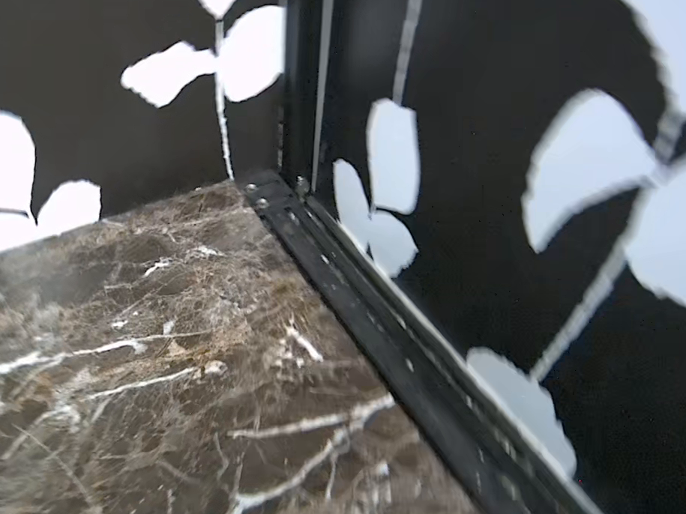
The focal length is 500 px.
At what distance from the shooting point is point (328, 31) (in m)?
0.50

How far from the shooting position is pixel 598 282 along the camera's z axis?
13.49 inches

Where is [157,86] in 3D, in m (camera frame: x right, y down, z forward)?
(-0.172, -0.146, 0.461)

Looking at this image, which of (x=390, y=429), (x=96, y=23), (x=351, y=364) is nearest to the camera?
(x=390, y=429)

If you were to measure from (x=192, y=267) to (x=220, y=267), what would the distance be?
26mm

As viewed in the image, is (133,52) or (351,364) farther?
(133,52)

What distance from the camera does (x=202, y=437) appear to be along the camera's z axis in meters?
0.31

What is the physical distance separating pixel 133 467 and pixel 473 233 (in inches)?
11.43

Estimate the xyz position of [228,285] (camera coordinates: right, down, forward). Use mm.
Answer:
(-98, 22, 421)

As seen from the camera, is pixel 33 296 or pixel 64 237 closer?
pixel 33 296

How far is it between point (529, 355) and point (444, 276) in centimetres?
9.1

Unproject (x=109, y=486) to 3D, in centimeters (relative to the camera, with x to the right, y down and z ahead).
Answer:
(-14.5, 13.4, 27.9)

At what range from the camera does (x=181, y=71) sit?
466 mm

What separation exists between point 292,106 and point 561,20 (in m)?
0.27

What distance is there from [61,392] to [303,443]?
17.9 centimetres

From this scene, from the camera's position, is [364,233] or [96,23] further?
[364,233]

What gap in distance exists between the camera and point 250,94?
1.692 feet

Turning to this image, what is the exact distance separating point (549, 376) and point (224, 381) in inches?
8.75

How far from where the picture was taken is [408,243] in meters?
0.48

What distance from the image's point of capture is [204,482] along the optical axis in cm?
29.1

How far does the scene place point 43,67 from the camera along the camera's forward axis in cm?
39.9

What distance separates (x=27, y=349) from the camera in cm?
34.7

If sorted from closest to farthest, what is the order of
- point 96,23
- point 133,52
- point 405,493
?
point 405,493 < point 96,23 < point 133,52
